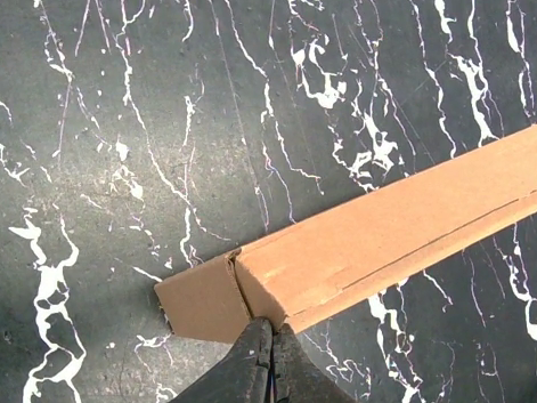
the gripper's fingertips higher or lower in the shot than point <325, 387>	Higher.
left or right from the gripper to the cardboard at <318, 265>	Right.
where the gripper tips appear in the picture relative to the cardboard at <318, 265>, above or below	Below.
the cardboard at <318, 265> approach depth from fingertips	2.5 centimeters.
